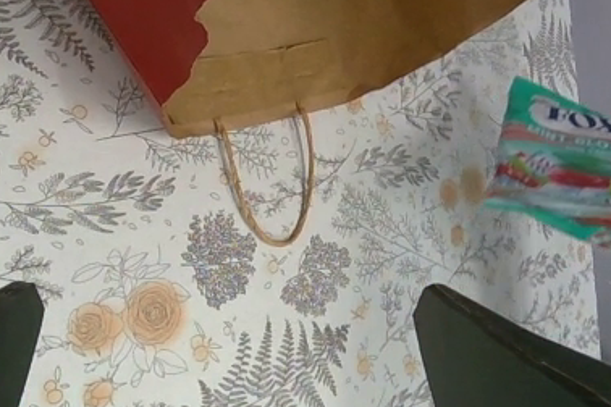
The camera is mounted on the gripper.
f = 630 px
### If objects are stored in an array ordered by image column, with index 0 at the left, which gets index 0: the teal packet at (587, 173) or the beige handle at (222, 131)?
the beige handle

### Suppose the planner mirrors the frame horizontally. Which side, right or left, holds the teal packet at (587, 173)?
left

